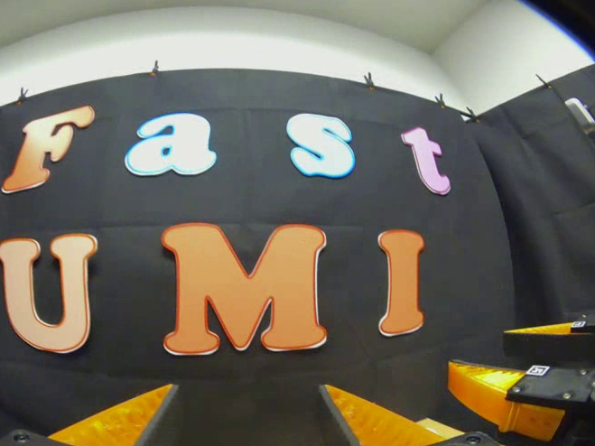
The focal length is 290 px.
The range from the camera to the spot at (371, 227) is 0.723 m.
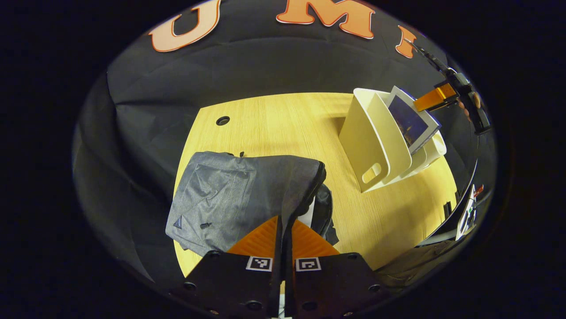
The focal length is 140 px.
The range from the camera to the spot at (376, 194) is 0.325 m.
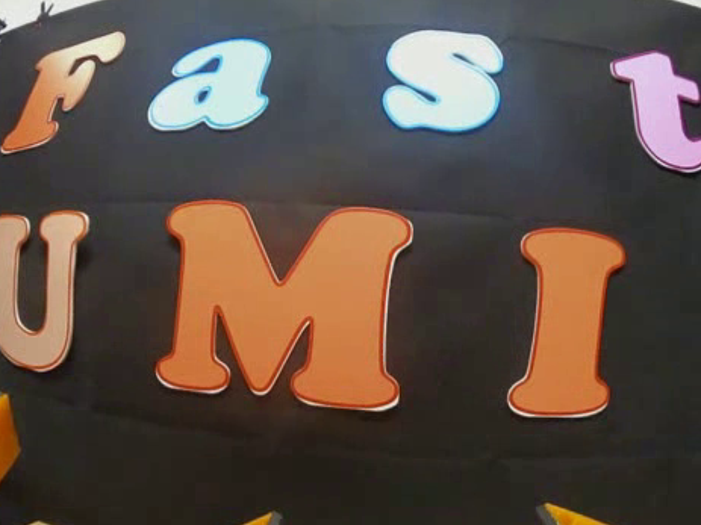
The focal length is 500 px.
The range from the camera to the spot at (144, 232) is 0.711 m.
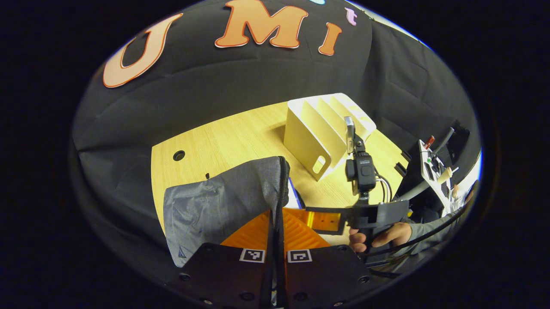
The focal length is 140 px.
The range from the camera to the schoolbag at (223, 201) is 0.317 m.
